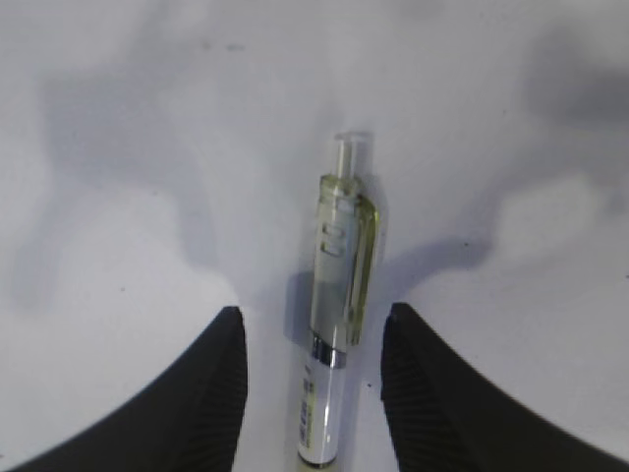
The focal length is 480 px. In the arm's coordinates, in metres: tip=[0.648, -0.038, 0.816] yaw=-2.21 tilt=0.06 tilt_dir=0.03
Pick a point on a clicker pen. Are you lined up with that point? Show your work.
Clicker pen: pixel (336, 325)
Going straight down, the gripper lands at: (312, 300)
Offset right in the picture ≈ 0.007 m
Offset up in the picture ≈ -0.006 m
Picture right, in the arm's axes = (cos(yaw), sin(yaw)) = (cos(-2.21), sin(-2.21)) = (-0.597, -0.803)
Picture up, in the arm's axes = (-sin(yaw), cos(yaw)) = (0.803, -0.597)
Move = offset right × picture right + offset up × picture up = 0.007 × (-0.597, -0.803) + (-0.006) × (0.803, -0.597) = (-0.009, -0.002) m
Goal = tip + move = (0.648, -0.038) + (-0.009, -0.002) = (0.639, -0.040) m
Distance to move = √((-0.009)² + (-0.002)²) = 0.009 m
Lined up (within 0.02 m)? 0.009 < 0.02, so yes
